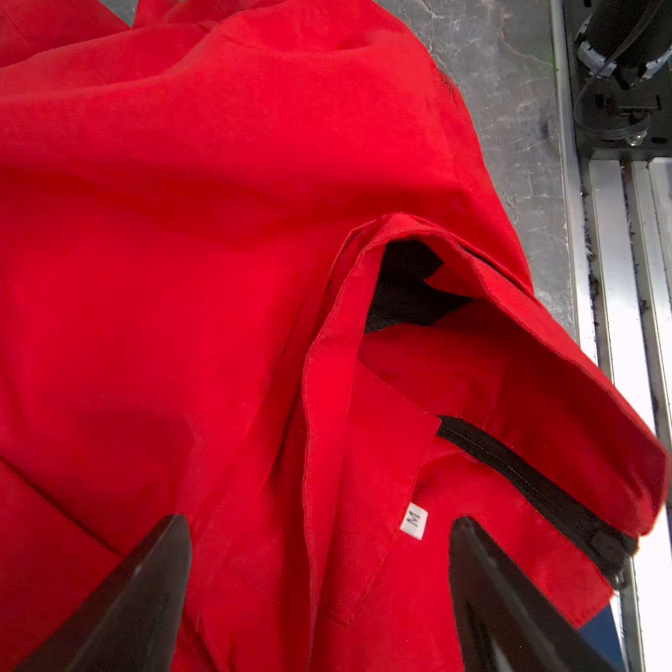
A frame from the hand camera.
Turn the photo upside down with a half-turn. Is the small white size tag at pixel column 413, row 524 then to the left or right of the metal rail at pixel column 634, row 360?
right
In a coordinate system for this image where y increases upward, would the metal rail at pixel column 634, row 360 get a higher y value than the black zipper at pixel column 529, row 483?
yes
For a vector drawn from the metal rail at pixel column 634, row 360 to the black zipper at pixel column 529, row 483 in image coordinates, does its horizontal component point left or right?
left
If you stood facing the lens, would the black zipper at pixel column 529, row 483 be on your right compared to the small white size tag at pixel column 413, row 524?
no
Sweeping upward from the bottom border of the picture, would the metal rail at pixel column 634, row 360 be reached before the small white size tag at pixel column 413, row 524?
no
